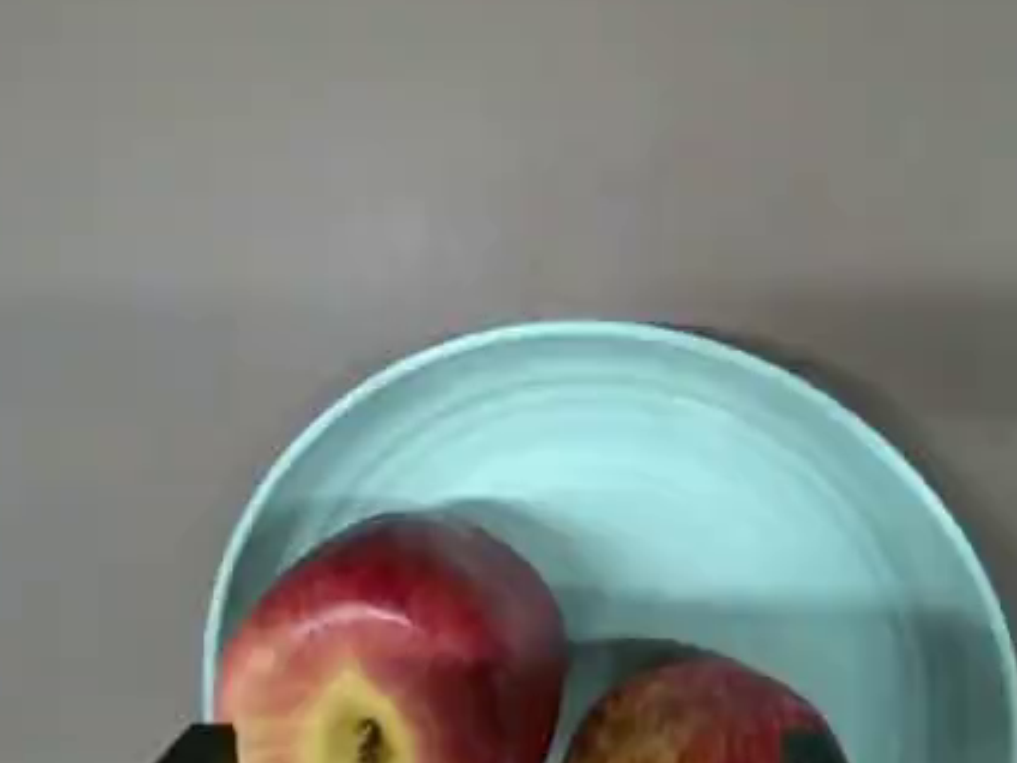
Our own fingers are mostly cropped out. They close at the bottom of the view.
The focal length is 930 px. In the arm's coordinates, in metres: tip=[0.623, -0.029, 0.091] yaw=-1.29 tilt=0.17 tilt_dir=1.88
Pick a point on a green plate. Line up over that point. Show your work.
Green plate: pixel (883, 572)
Spot straight below the gripper: (594, 592)
Offset right in the image ≈ 0.071 m
Offset up in the image ≈ 0.011 m
Image right, in the arm's axes = (cos(yaw), sin(yaw)) = (cos(-1.29), sin(-1.29)) = (0.277, -0.961)
Image up, in the arm's axes = (-sin(yaw), cos(yaw)) = (0.961, 0.277)
Move = offset right · image right + offset up · image up = 0.071 · (0.277, -0.961) + 0.011 · (0.961, 0.277) = (0.030, -0.065) m
Target = tip + move = (0.623, -0.029) + (0.030, -0.065) = (0.653, -0.094) m
Distance to move = √(0.030² + (-0.065)²) = 0.072 m
Lined up before the move (within 0.02 m)? 0.072 ≥ 0.02, so no
